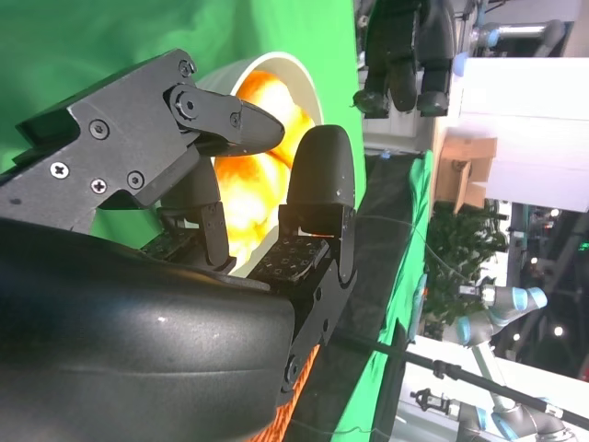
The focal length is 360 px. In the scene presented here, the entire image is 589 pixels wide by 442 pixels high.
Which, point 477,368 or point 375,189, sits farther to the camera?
point 477,368

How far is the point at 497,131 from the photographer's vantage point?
7.474ft

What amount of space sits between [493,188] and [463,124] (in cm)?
59.8

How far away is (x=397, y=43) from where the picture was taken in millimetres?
311

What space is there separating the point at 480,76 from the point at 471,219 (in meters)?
2.52

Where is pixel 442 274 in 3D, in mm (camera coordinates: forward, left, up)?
(4039, -1626, -620)

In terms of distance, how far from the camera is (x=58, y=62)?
22.3 cm

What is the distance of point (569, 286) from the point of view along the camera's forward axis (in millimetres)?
4863

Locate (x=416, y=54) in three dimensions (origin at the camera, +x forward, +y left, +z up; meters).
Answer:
(0.311, -0.103, 0.145)

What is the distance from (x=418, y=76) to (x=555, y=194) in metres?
2.69

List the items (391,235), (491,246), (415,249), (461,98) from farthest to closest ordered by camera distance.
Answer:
(491,246) > (461,98) > (415,249) > (391,235)

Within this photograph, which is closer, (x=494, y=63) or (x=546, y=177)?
(x=494, y=63)

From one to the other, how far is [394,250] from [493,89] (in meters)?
1.58

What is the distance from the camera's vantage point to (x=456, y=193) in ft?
7.88

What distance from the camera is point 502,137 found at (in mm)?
2298

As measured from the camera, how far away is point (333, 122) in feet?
2.10

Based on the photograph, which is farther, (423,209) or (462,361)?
(462,361)

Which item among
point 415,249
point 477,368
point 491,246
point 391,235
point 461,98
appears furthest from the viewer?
point 491,246

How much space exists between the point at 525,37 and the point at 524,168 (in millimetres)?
829

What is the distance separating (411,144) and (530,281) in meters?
4.03

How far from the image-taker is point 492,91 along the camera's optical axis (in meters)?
2.12

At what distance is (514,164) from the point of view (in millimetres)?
2397

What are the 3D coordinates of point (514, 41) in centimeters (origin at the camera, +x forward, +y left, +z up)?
(231.4, -141.5, 116.5)
